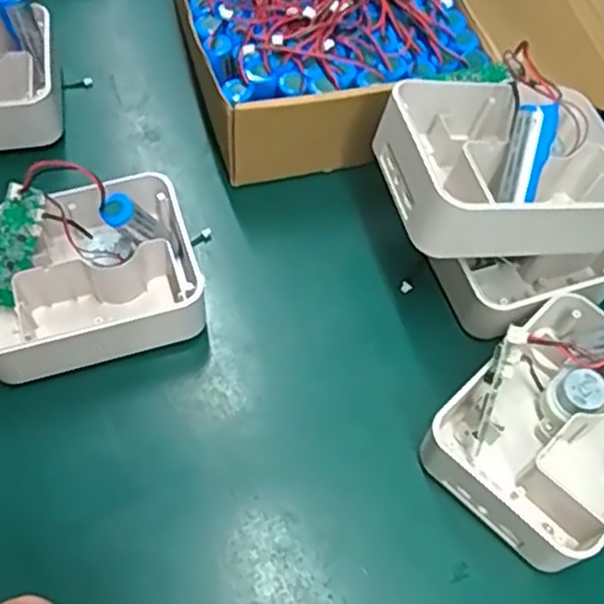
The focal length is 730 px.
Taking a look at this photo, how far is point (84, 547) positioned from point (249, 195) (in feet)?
0.82

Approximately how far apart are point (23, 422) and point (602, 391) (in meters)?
0.32

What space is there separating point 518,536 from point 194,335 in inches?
8.27

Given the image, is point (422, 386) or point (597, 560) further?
point (422, 386)

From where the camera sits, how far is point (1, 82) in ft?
1.60

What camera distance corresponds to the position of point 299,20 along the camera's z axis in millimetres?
468

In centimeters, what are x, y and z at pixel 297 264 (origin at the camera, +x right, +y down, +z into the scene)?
(-0.3, -2.4, 47.4)

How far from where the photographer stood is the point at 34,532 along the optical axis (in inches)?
14.65

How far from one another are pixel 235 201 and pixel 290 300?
0.280 ft

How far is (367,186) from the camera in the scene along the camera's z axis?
506 mm

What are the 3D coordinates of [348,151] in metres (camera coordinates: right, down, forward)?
(0.030, -0.098, 0.487)

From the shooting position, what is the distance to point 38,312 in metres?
0.43

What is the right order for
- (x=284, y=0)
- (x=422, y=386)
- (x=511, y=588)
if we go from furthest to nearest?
(x=284, y=0), (x=422, y=386), (x=511, y=588)

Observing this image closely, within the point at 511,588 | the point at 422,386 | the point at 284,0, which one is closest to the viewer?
the point at 511,588

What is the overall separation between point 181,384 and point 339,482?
10.8 cm

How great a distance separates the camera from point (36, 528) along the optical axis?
374 millimetres

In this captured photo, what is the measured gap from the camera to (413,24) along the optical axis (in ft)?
1.58

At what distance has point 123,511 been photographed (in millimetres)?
379

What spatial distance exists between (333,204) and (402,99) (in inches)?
3.92

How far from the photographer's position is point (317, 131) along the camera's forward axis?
1.500 feet

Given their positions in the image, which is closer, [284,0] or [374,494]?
[374,494]

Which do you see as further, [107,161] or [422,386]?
[107,161]

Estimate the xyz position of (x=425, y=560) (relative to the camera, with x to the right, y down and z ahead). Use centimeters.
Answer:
(6.5, 13.6, 37.8)
